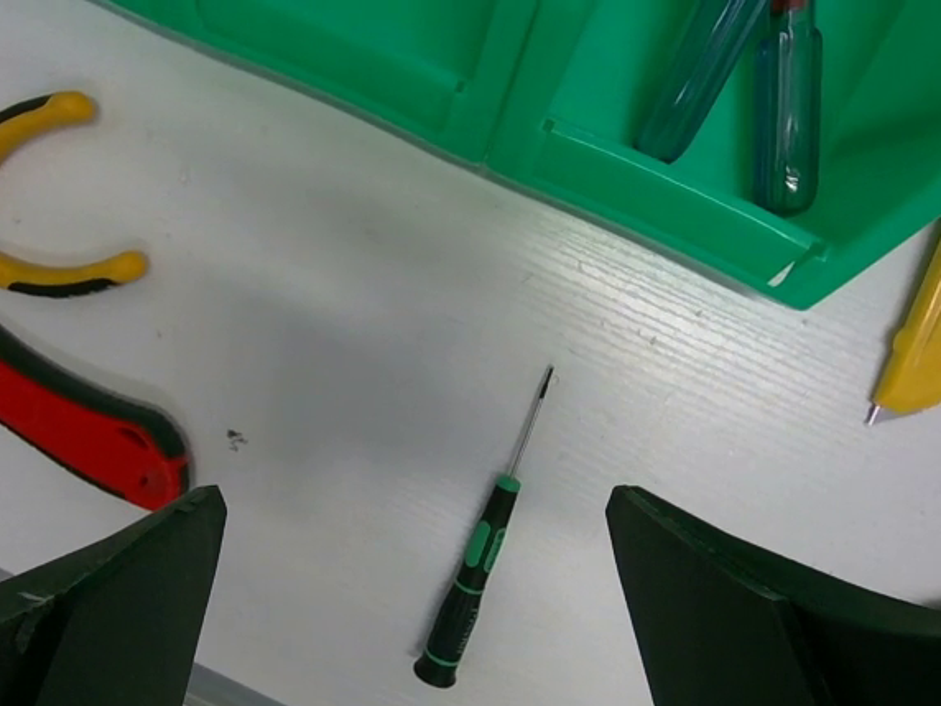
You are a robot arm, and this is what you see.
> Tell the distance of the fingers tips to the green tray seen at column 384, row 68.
The green tray seen at column 384, row 68 is located 137 mm from the end effector's fingertips.
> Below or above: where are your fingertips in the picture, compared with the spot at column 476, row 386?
In the picture, the fingertips are below the spot at column 476, row 386.
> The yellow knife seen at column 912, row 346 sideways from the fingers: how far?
The sideways correction needed to align the end effector with the yellow knife seen at column 912, row 346 is 182 mm right.
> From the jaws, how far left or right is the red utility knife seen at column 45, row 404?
The side-to-side move that centers the gripper on the red utility knife seen at column 45, row 404 is 153 mm left.
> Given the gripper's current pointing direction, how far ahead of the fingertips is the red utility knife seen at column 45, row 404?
The red utility knife seen at column 45, row 404 lies ahead of the gripper tips, along the gripper axis, by 95 mm.
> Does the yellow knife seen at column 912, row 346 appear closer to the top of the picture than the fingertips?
Yes.
